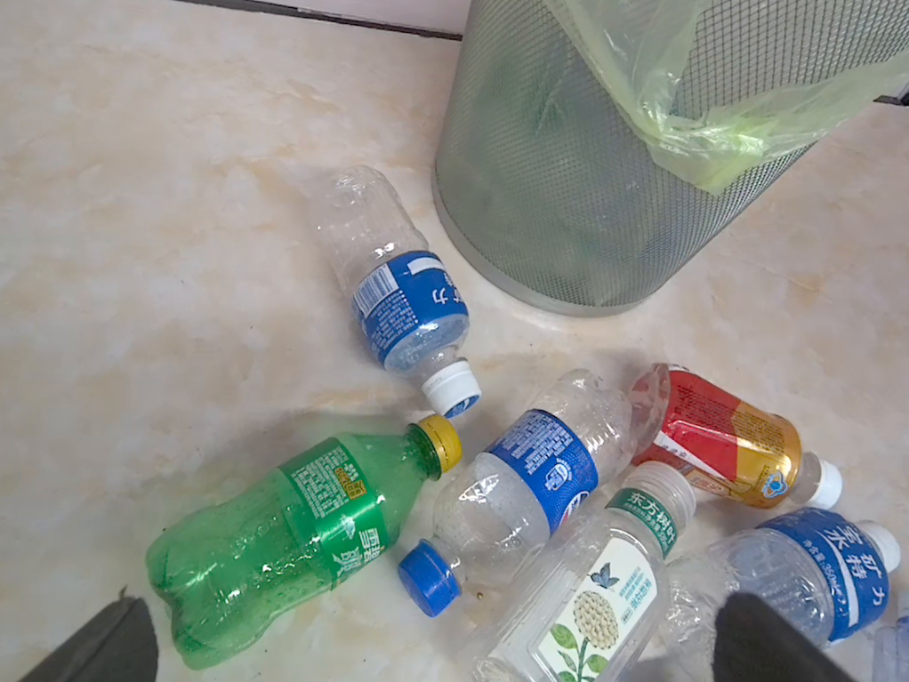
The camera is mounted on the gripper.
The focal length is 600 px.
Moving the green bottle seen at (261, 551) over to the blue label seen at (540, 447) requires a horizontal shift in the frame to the right.
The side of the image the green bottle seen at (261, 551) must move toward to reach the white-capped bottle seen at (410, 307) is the right.
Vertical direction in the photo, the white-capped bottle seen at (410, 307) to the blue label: down.
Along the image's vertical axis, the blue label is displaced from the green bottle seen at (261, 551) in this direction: up.
